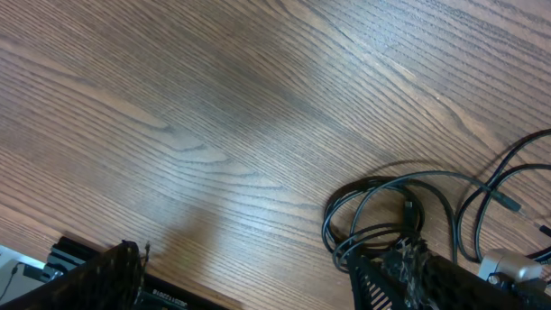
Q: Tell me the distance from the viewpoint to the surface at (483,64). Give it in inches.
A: 10
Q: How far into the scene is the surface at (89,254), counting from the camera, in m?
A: 0.36
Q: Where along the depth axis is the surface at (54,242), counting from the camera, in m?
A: 0.37
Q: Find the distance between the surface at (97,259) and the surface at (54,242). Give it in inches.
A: 15
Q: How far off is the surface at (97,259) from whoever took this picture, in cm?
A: 8
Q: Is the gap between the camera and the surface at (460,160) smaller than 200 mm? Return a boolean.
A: false
